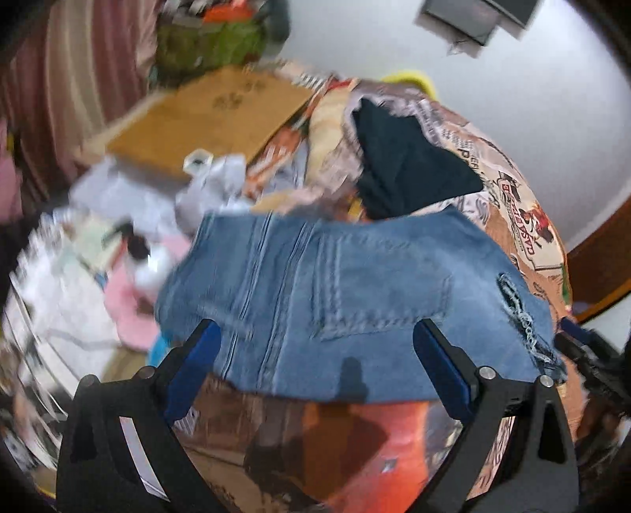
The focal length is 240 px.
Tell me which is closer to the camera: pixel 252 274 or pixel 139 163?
pixel 252 274

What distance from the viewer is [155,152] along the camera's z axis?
1.149ft

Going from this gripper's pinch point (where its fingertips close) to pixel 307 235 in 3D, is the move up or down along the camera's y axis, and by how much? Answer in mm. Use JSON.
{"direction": "up", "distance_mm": 55}

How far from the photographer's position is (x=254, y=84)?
556 millimetres

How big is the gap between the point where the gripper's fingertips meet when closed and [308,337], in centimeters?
5.3

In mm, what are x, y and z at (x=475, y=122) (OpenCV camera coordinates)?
(1035, -863, 1156)

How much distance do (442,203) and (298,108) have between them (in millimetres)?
424

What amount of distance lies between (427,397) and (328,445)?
0.245 feet

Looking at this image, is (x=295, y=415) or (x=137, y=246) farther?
(x=137, y=246)

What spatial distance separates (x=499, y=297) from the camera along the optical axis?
0.225 m

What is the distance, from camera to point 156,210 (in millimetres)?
387

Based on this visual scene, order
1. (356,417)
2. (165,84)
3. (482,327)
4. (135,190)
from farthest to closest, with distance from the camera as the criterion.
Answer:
(165,84), (135,190), (482,327), (356,417)

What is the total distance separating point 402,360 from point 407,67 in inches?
61.68

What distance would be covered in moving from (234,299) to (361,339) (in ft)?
0.342

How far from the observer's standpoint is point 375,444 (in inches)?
4.75

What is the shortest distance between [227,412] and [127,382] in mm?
111

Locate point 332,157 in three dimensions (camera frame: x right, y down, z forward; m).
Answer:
(0.029, -0.174, 0.408)

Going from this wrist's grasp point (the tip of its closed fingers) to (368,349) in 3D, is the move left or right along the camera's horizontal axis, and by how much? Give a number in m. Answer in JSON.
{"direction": "right", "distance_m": 0.039}

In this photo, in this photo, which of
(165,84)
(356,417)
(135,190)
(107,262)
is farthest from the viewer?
(165,84)

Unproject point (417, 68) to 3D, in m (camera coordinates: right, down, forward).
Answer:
(0.599, -1.111, 1.031)

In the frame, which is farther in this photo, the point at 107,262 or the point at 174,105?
the point at 174,105

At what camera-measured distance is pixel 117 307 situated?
28.1 centimetres

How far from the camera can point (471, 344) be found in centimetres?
16.7

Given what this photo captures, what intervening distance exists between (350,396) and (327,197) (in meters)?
0.280

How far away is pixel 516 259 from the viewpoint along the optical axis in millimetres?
371

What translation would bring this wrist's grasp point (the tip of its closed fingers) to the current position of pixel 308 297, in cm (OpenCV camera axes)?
(-0.6, 0.0, 6.8)

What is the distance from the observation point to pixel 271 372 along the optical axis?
151 mm
